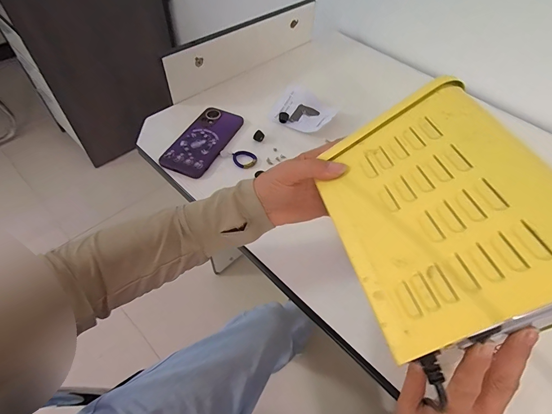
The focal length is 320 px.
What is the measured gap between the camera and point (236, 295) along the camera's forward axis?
1.221m

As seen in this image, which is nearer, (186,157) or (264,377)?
(186,157)

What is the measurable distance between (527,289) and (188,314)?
1.140 metres

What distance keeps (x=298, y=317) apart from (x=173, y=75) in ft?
2.013

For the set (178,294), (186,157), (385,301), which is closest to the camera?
(385,301)

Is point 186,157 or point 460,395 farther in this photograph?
point 186,157

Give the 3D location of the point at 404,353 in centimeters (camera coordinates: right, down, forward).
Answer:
(8.5, 9.7, 21.1)

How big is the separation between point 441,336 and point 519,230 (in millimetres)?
86

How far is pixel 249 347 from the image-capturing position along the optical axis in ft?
1.928

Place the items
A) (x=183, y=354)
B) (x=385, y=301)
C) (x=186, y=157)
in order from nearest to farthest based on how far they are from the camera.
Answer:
(x=385, y=301) < (x=186, y=157) < (x=183, y=354)

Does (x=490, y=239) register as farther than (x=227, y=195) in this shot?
No

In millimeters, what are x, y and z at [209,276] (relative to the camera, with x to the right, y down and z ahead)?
(-244, 256, 1197)

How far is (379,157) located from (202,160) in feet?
1.055

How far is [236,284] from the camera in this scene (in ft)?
4.012

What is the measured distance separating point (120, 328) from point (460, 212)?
113.3 centimetres

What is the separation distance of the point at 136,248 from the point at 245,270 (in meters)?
0.916

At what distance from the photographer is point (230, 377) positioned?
1.840 feet

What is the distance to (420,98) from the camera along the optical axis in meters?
0.292

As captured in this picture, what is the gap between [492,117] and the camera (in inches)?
9.86

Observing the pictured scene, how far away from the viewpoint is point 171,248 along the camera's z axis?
1.122 ft

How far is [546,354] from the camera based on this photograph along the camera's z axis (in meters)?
0.379

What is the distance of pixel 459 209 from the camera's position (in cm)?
23.2

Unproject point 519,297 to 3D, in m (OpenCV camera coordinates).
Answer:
(0.148, 0.055, 0.192)
